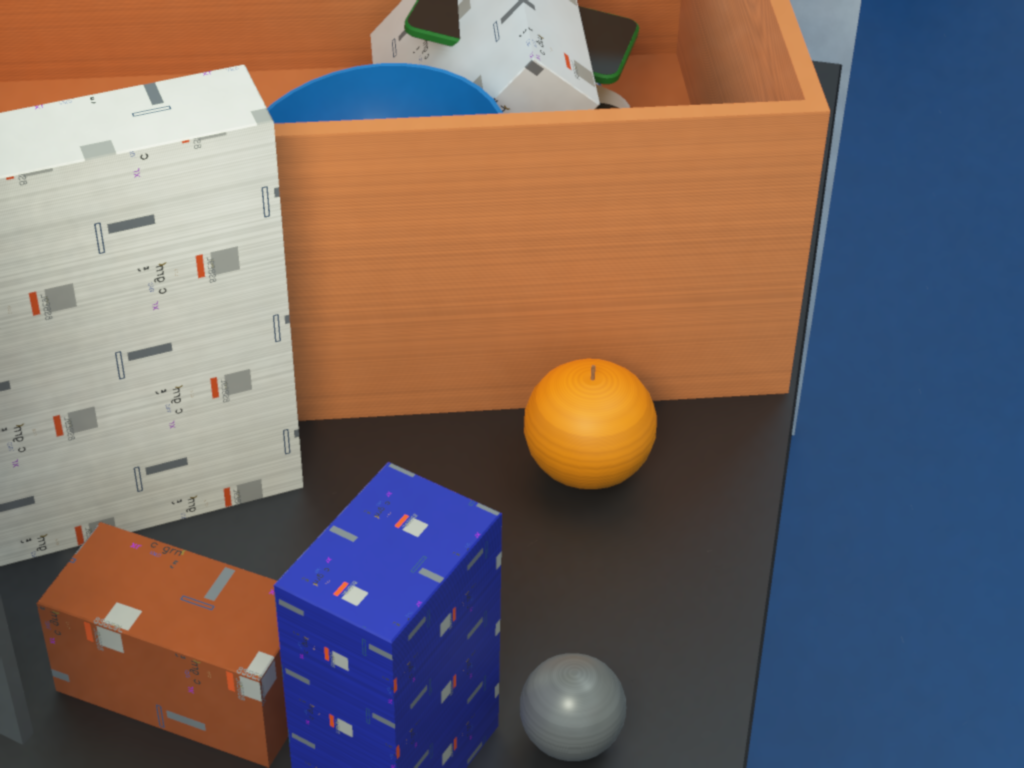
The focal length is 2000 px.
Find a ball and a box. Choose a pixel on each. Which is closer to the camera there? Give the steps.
Ball: at (572, 707), depth ≈ 103.9 cm
Box: at (394, 630), depth ≈ 92.1 cm
Compare the depths: 92.1 < 103.9
Closer: box
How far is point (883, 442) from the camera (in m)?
2.193
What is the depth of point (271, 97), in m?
1.519
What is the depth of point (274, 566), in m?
1.175
